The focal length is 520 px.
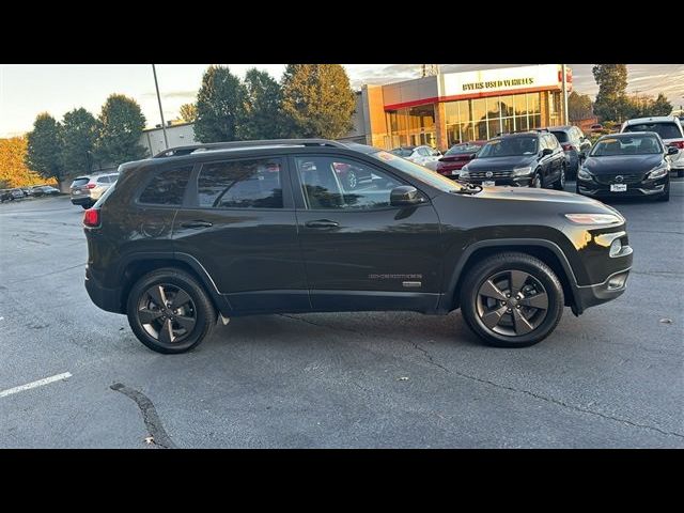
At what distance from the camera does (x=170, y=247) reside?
4695 millimetres

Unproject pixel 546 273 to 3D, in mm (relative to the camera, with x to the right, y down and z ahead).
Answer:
(1643, 133, 4176)

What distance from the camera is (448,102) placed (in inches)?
1544

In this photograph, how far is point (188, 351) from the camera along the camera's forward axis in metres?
4.89

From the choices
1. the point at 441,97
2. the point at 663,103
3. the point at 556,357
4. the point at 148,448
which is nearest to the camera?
the point at 148,448

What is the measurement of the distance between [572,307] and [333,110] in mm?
37822

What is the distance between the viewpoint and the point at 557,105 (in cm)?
4431

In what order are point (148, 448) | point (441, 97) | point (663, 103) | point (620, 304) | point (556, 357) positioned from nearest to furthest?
1. point (148, 448)
2. point (556, 357)
3. point (620, 304)
4. point (441, 97)
5. point (663, 103)

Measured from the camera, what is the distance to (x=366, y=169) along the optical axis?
448 centimetres

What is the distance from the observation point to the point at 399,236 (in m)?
4.31

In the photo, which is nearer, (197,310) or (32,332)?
(197,310)

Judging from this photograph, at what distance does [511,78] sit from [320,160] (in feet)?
123

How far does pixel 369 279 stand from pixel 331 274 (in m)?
0.33

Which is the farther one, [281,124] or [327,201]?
[281,124]

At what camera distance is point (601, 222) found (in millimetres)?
4215

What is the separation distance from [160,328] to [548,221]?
140 inches

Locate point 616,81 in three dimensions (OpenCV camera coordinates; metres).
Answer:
(27.43, -17.48, 52.03)

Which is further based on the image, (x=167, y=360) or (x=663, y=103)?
(x=663, y=103)

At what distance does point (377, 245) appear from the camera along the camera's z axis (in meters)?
4.36

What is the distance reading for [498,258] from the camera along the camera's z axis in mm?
4242

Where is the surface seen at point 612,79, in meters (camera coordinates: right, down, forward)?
(26.99, -17.62, 51.81)

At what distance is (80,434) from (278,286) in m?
1.88

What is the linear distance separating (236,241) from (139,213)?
98cm
